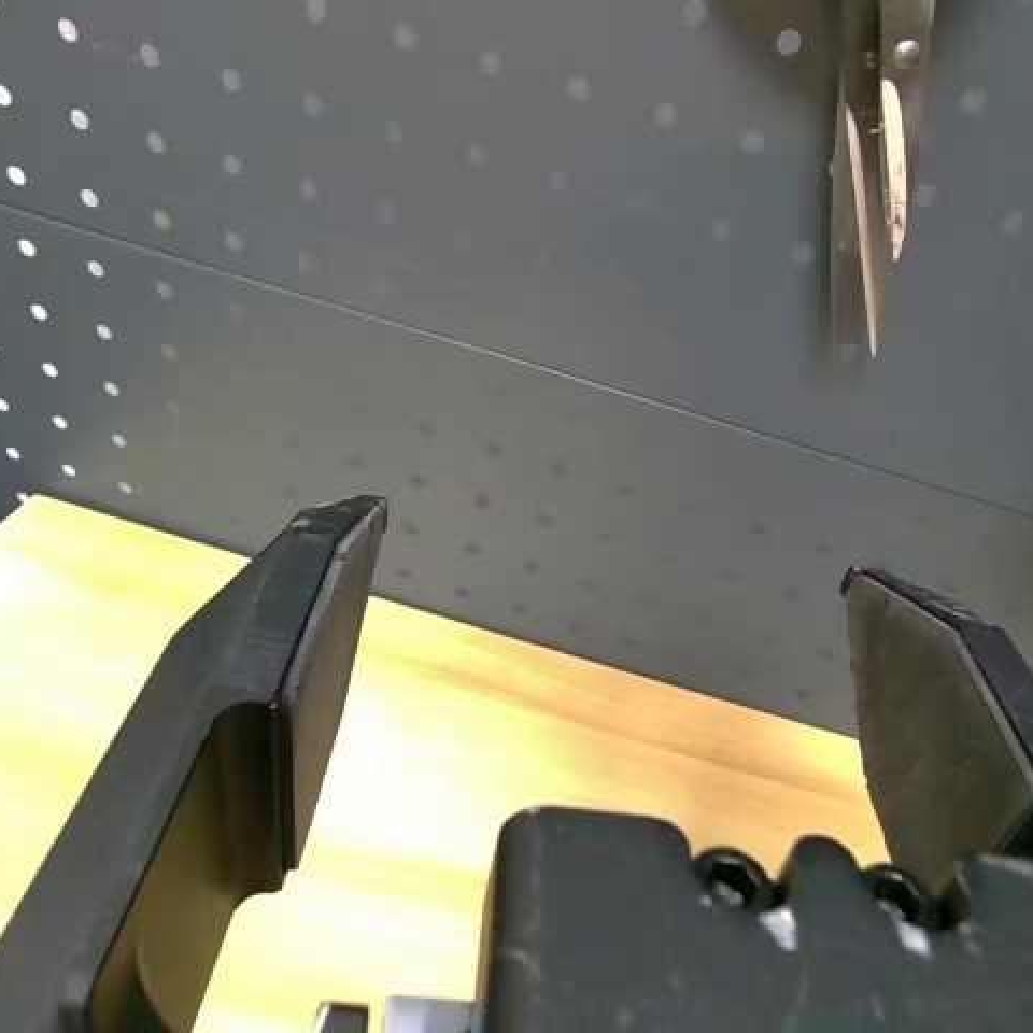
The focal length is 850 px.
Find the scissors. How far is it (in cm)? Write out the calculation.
Pixel: (879, 203)
Edge pixels: (831, 169), (912, 178)
Size in the image = √((912 − 831)² + (178 − 169)²) = 81 px
Physical size ≈ 1.9 cm
Depth = focal length × physical size / size in the image = 850 × 1.9 / 81 = 19.9 cm
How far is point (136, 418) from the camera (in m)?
0.31
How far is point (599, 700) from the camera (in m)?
0.33
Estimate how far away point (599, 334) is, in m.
0.26
